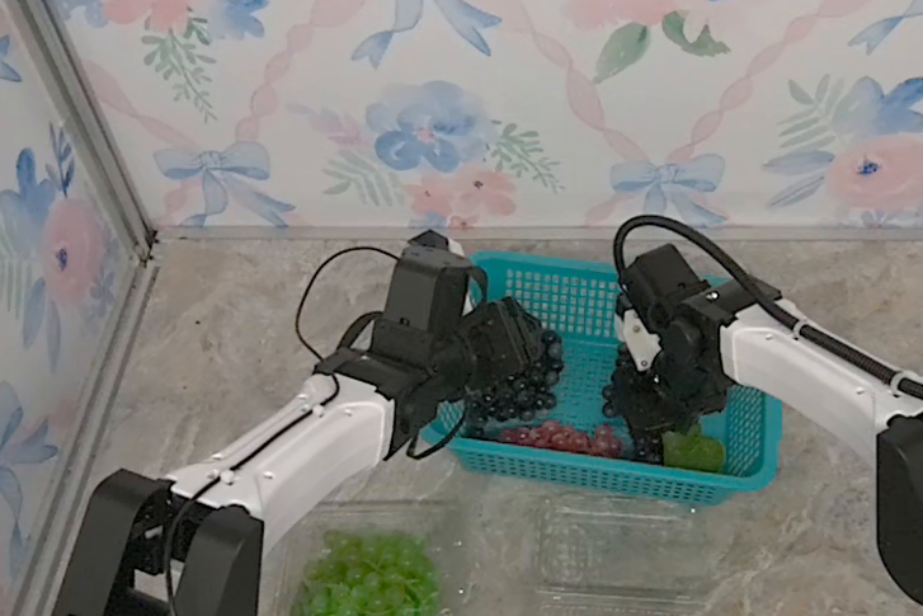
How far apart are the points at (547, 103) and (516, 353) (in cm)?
40.5
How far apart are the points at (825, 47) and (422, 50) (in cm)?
45.2
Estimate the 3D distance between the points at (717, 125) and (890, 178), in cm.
24.4
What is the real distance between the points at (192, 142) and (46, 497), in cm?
44.5
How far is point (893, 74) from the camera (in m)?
1.086
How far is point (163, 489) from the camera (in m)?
0.510
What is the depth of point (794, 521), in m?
0.979
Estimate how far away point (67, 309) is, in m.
1.105
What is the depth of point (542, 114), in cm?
112.4
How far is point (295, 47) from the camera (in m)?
1.057
